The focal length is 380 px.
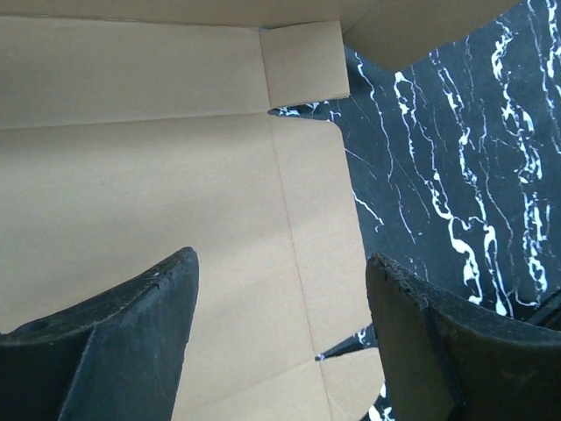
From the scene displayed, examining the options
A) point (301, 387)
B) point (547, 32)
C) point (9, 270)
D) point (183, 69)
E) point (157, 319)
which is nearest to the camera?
point (157, 319)

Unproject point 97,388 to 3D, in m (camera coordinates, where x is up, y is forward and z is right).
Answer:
(-0.034, 0.071, -0.035)

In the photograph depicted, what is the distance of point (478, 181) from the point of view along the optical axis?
0.372m

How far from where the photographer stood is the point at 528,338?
66 mm

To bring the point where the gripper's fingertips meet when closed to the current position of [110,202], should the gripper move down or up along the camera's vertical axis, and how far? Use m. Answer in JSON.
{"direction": "up", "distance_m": 0.024}

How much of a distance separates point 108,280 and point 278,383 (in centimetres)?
13.2

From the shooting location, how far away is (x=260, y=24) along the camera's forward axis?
0.266m

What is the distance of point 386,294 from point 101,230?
16.7 centimetres

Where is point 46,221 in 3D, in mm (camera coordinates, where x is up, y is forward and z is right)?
(-6, 205, -126)

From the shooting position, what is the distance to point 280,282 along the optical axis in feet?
0.869

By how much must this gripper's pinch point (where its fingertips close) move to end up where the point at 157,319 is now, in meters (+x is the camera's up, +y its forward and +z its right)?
(-0.011, -0.045, -0.034)

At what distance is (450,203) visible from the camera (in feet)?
1.151

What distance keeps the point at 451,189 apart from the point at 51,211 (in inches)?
12.71

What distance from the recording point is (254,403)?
0.250 m

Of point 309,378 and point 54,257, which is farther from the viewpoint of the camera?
point 309,378

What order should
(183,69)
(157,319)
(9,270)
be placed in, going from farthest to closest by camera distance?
(183,69) > (9,270) > (157,319)

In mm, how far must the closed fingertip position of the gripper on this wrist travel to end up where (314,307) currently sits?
139

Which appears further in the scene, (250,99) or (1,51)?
(250,99)

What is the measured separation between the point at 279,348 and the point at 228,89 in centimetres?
18.1

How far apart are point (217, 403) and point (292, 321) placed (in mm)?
71

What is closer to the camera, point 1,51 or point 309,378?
point 1,51

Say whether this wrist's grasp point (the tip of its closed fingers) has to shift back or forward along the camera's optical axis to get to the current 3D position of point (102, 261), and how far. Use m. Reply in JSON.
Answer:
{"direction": "forward", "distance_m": 0.066}

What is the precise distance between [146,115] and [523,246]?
393 millimetres

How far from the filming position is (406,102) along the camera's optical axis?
33.5 cm

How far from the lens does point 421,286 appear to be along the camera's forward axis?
107mm

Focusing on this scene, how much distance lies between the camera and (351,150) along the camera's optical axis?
30.3 centimetres

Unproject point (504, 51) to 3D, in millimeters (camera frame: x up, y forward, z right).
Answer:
(175, 409, 246)
